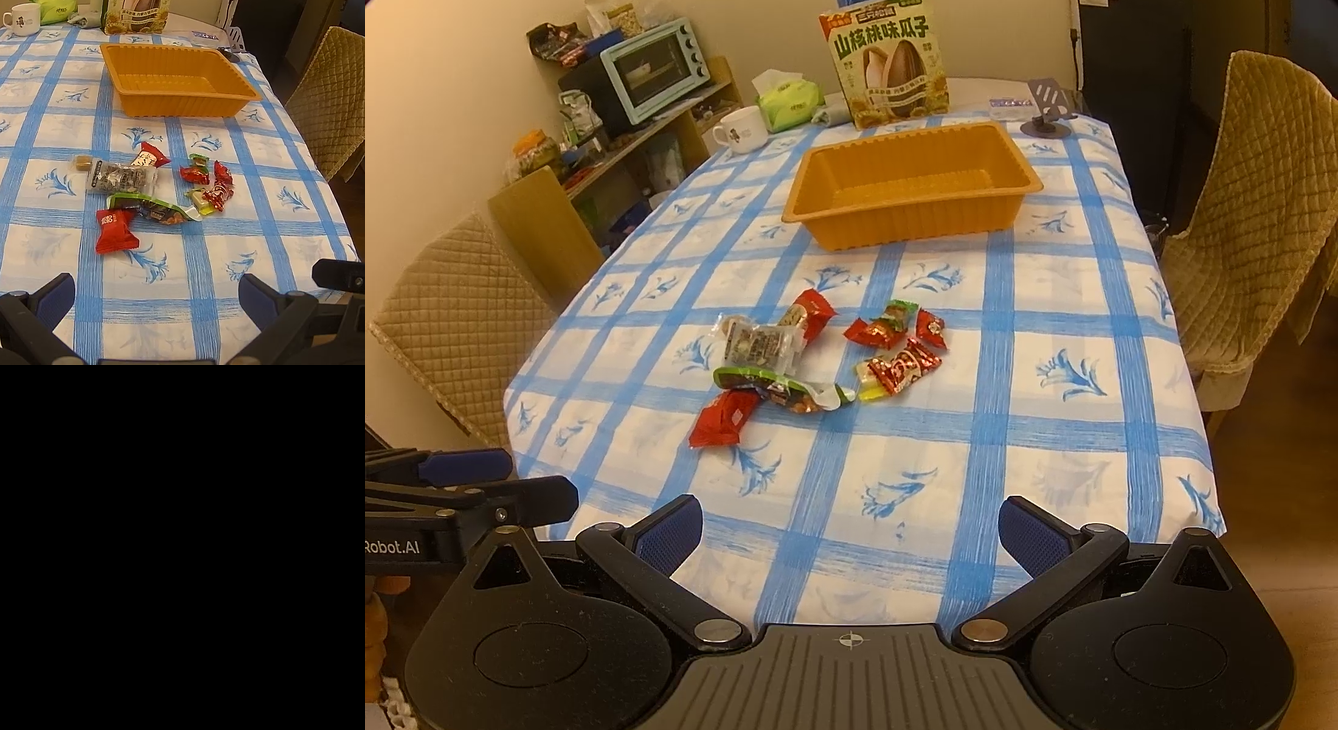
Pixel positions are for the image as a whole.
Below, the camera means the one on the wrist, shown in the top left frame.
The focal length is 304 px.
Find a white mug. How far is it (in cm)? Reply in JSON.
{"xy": [25, 19], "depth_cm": 65.2}
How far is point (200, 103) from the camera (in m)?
0.507
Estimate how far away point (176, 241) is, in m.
0.365
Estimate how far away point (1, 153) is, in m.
0.404
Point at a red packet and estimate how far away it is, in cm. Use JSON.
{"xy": [115, 230], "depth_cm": 32.8}
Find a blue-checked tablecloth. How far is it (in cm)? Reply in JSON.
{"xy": [11, 175], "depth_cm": 38.2}
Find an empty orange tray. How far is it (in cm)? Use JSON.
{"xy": [230, 81], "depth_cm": 58.5}
